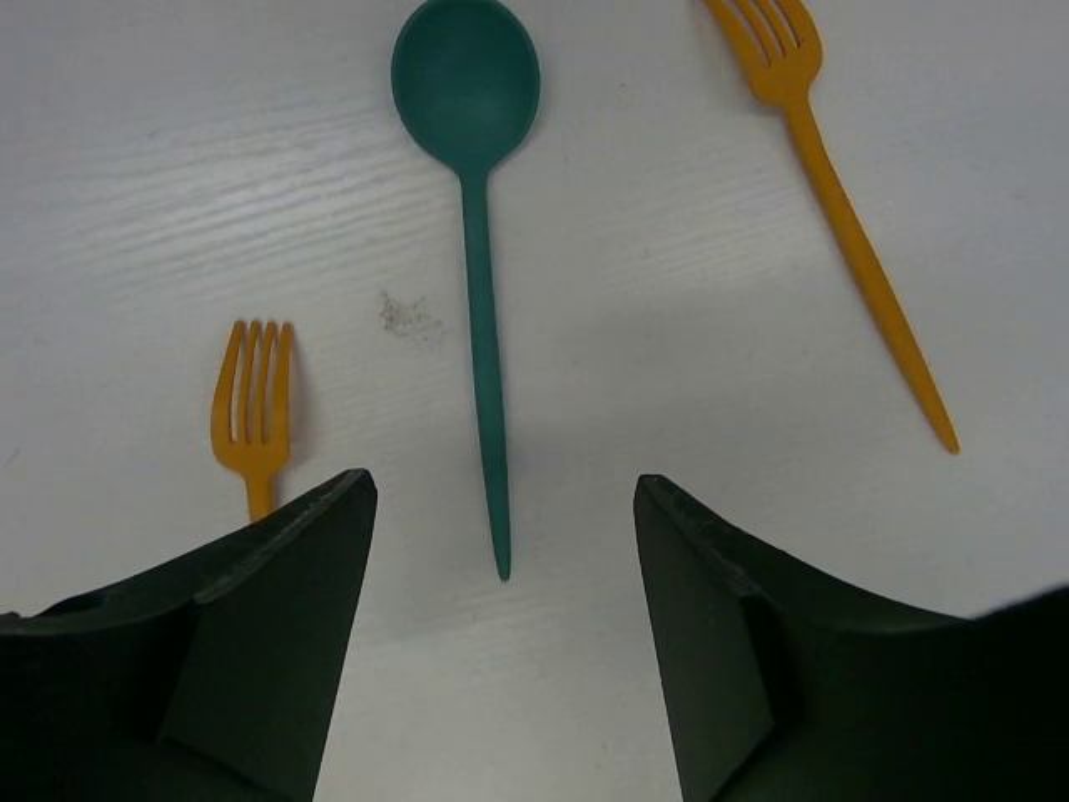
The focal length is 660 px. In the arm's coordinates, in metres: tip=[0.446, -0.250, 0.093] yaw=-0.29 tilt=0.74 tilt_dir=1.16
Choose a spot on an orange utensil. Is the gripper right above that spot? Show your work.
Orange utensil: pixel (254, 451)
Where the gripper would land: (489, 437)
Error right in the image ≈ -0.070 m
Error up in the image ≈ -0.002 m
Image right, in the arm's axes = (cos(yaw), sin(yaw)) = (cos(-0.29), sin(-0.29)) = (0.958, -0.286)
Image up, in the arm's axes = (-sin(yaw), cos(yaw)) = (0.286, 0.958)
Move = error right × image right + error up × image up = -0.070 × (0.958, -0.286) + (-0.002) × (0.286, 0.958) = (-0.068, 0.018) m
New position = tip + move = (0.446, -0.250) + (-0.068, 0.018) = (0.378, -0.232) m
Length of the move = √((-0.068)² + 0.018²) = 0.070 m
Lined up (within 0.02 m)? 0.070 ≥ 0.02, so no
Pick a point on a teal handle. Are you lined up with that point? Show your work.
Teal handle: pixel (476, 209)
Where the gripper would land: (489, 437)
Error right in the image ≈ -0.004 m
Error up in the image ≈ 0.069 m
Image right, in the arm's axes = (cos(yaw), sin(yaw)) = (cos(-0.29), sin(-0.29)) = (0.958, -0.286)
Image up, in the arm's axes = (-sin(yaw), cos(yaw)) = (0.286, 0.958)
Move = error right × image right + error up × image up = -0.004 × (0.958, -0.286) + 0.069 × (0.286, 0.958) = (0.016, 0.067) m
New position = tip + move = (0.446, -0.250) + (0.016, 0.067) = (0.462, -0.183) m
Length of the move = √(0.016² + 0.067²) = 0.069 m
Lined up (within 0.02 m)? 0.069 ≥ 0.02, so no
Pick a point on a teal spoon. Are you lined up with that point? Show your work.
Teal spoon: pixel (465, 62)
Where the gripper would land: (489, 437)
Error right in the image ≈ -0.007 m
Error up in the image ≈ 0.107 m
Image right, in the arm's axes = (cos(yaw), sin(yaw)) = (cos(-0.29), sin(-0.29)) = (0.958, -0.286)
Image up, in the arm's axes = (-sin(yaw), cos(yaw)) = (0.286, 0.958)
Move = error right × image right + error up × image up = -0.007 × (0.958, -0.286) + 0.107 × (0.286, 0.958) = (0.024, 0.105) m
New position = tip + move = (0.446, -0.250) + (0.024, 0.105) = (0.470, -0.145) m
Length of the move = √(0.024² + 0.105²) = 0.108 m
Lined up (within 0.02 m)? 0.108 ≥ 0.02, so no
